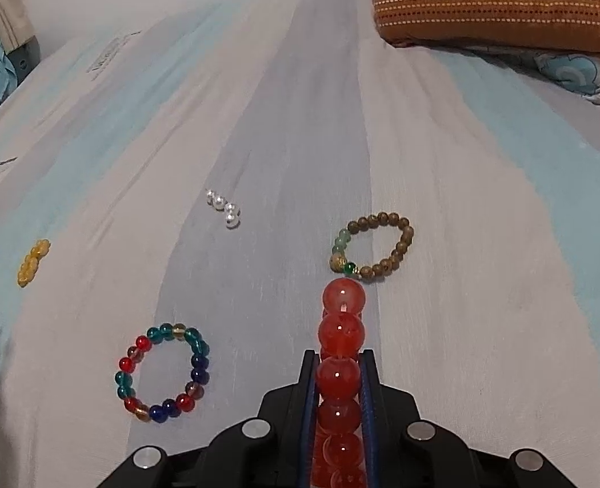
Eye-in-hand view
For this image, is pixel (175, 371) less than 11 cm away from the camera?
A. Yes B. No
B
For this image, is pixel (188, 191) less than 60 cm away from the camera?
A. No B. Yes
B
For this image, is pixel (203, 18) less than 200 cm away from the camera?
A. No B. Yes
B
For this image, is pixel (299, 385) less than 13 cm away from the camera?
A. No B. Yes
B
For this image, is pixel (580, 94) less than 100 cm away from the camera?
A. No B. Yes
B
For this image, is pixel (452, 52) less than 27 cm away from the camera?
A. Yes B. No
B
